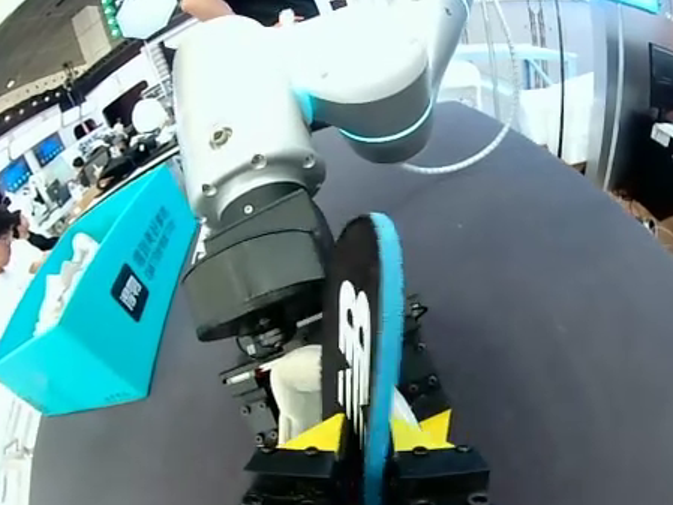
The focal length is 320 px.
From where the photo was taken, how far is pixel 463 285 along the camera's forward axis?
28.6 centimetres

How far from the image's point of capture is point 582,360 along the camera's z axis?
0.188m

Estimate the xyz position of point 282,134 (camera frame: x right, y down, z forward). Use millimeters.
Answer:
(-33, -72, 181)

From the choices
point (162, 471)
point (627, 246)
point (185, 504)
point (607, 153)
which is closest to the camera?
point (185, 504)

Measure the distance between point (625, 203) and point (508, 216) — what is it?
179.1 centimetres

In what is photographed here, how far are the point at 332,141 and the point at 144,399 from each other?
2.017 feet

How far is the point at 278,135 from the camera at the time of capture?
7.07 inches

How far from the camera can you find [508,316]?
0.244m

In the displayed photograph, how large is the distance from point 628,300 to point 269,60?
1.236 feet

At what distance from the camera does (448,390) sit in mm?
213

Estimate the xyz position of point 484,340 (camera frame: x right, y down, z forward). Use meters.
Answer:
(0.123, 0.072, 0.235)

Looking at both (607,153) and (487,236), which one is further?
(607,153)

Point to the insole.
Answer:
[363,361]

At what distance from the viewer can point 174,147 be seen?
1.621 metres

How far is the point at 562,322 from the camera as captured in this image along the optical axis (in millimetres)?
221

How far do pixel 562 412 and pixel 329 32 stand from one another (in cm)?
32.6

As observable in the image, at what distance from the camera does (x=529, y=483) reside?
0.453 ft
